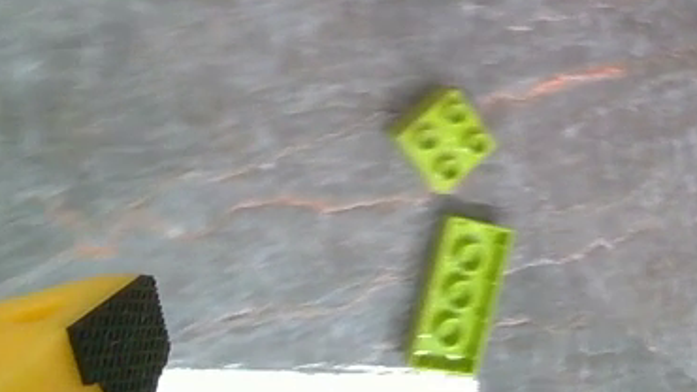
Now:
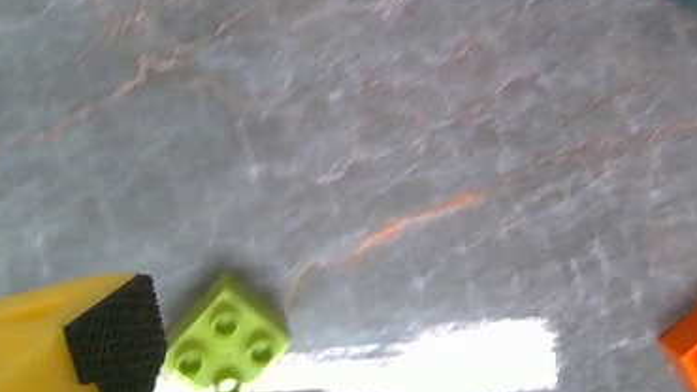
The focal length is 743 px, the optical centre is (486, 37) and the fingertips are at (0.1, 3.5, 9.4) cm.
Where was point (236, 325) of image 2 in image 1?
[463, 116]
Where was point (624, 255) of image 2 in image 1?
out of view
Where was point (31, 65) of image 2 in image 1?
out of view
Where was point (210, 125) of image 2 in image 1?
out of view
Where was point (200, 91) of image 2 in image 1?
out of view
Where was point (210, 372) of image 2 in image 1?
[433, 154]
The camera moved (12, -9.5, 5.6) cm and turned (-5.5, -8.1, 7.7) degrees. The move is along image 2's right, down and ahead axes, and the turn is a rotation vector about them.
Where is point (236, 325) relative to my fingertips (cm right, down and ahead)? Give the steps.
In image 1: (463, 116)
Lens distortion: small
With the camera's turn undone = (463, 116) rotated by (5.5, 8.1, -7.7) degrees = (574, 40)
Disparity in x = 574 - 236 = 338 px
Pixels from centre = 574 - 486 = 88 px
Depth = (focal length * move right - pixels from centre * move ahead) / disparity = (743 * 12 - 88 * 5.6) / 338 = (8916 - 492.8) / 338 = 8423.2 / 338 = 24.9 cm
Right of the camera = (x - centre x) * depth / focal length = (236 - 486) * 24.9 / 743 = -8.4 cm
Down from the camera = (y - centre y) * depth / focal length = (325 - 37) * 24.9 / 743 = 9.7 cm
From the fingertips = (right, down, depth) - fingertips = (-8.4, 9.7, 24.9) - (0.1, 3.5, 9.4) = (-8.5, 6.2, 15.5) cm
Between the fingers? no
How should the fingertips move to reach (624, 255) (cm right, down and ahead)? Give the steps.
In image 1: out of view, so can't triangulate
Depth: about 32.4 cm
Right of the camera = (x - centre x) * depth / focal length = (624 - 486) * 32.4 / 743 = 6.0 cm
Down from the camera = (y - centre y) * depth / focal length = (255 - 37) * 32.4 / 743 = 9.5 cm
From the fingertips = (right, down, depth) - fingertips = (6.0, 9.5, 32.4) - (0.1, 3.5, 9.4) = (5.9, 6.0, 23.0) cm
Between the fingers? no
